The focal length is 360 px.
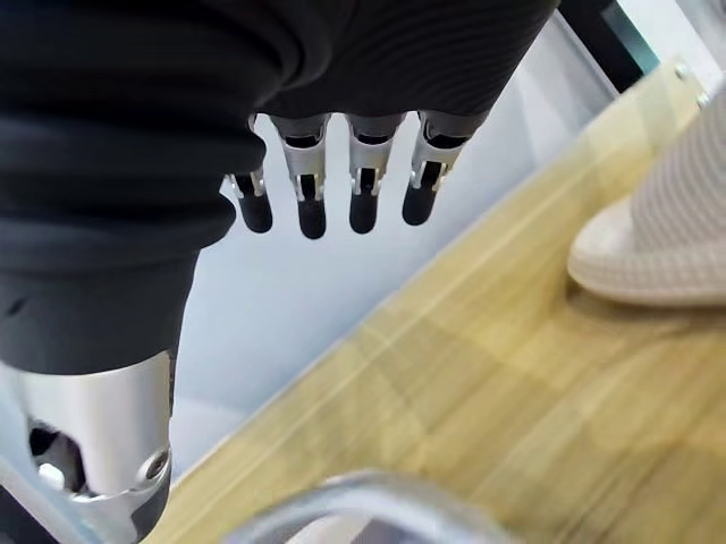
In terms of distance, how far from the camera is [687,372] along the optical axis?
0.518 ft

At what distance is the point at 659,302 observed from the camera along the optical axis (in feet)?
0.575

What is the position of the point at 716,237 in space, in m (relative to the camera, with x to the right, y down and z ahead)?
(0.152, -0.021, 0.145)

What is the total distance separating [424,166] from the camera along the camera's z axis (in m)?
0.133

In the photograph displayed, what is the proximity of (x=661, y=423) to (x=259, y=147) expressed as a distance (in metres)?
0.193

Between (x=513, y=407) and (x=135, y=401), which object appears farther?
(x=513, y=407)

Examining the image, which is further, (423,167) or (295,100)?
(423,167)

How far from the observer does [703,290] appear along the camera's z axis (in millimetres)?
152

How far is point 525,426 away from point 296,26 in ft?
0.654

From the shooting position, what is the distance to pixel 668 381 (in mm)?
161

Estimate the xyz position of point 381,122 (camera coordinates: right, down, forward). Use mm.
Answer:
(10, -44, 95)

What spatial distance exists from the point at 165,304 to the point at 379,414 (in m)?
0.181

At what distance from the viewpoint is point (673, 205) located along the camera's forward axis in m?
0.164

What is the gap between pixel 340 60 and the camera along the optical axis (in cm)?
6.4

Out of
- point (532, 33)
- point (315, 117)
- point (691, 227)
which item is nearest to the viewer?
point (532, 33)

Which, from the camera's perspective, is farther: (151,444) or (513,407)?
(513,407)

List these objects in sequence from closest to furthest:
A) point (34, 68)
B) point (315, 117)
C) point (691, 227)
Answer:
point (34, 68) < point (315, 117) < point (691, 227)

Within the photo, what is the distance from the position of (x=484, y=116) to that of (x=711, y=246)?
0.129 meters

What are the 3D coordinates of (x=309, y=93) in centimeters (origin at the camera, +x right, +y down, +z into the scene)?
(-0.8, -4.0, 7.4)

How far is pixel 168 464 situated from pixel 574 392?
0.185 meters

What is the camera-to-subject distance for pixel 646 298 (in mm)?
179

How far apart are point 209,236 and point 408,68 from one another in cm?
4.9

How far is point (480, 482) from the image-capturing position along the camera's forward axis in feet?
0.587
